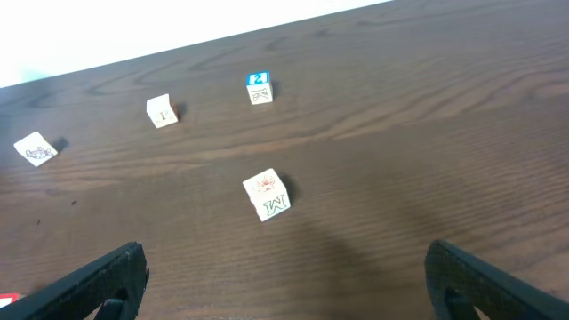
If the gripper were directly over the white block near [265, 188] but should be over the white cube near [161, 111], which way should it shift to correct the error, right or left?
=> Left
If this image had been mistakenly mirrored left-to-right, on which side of the white block near [265, 188] would the white cube near [161, 111] appear, left or right?
=> Right
In 'the white block near [265, 188] is ___ the camera than the white cube near [161, 111]', which phrase, farther from or closer to, would make the sentence wrong?
=> Farther from
Suppose the white block near [265, 188] and the white cube near [161, 111] were aligned directly in front of the lens, one behind the other. Which would hide the other, the white block near [265, 188] or the white cube near [161, 111]?
=> The white block
